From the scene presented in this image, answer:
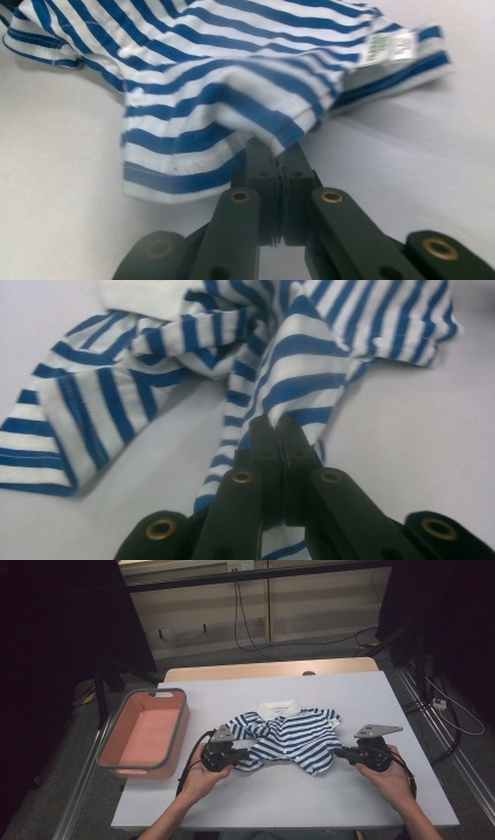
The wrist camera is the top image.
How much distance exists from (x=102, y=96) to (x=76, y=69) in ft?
0.152

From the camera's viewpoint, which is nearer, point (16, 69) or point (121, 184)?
point (121, 184)

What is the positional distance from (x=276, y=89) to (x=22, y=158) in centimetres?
17.5

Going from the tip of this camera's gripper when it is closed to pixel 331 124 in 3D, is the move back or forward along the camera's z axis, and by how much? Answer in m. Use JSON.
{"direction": "forward", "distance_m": 0.047}

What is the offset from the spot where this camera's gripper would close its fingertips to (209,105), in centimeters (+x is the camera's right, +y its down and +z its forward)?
(-2.6, -2.2, 0.4)

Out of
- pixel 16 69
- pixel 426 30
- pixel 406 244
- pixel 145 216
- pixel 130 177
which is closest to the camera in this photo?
pixel 406 244

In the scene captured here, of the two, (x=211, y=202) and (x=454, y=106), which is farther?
(x=454, y=106)

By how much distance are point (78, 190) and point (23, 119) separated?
0.087 metres

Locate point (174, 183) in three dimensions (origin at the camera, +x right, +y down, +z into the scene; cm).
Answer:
(-3.2, 1.9, 11.1)

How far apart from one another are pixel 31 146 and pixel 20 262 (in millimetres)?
77

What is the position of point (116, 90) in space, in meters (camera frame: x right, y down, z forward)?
(-0.099, -0.038, 0.193)

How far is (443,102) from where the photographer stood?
159mm

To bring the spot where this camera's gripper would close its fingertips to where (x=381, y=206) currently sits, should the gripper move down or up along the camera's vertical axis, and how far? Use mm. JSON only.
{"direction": "down", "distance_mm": 28}

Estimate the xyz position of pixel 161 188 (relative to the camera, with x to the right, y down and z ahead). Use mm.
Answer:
(-38, 22, 111)

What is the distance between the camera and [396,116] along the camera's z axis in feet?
0.514

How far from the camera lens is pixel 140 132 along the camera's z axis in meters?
0.135

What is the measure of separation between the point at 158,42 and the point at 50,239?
142 millimetres

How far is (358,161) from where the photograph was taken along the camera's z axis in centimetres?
14.4

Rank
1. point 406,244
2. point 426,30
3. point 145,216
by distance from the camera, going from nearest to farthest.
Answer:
point 406,244 < point 145,216 < point 426,30

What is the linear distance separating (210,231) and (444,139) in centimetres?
15.2

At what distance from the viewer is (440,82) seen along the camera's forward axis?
0.167 m

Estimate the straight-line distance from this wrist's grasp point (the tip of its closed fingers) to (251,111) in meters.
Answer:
0.020

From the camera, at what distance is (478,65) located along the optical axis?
171 millimetres

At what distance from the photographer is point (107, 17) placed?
189mm

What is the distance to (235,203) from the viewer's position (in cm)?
6.7

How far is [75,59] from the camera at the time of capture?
20.7 cm

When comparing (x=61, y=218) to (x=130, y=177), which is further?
(x=61, y=218)
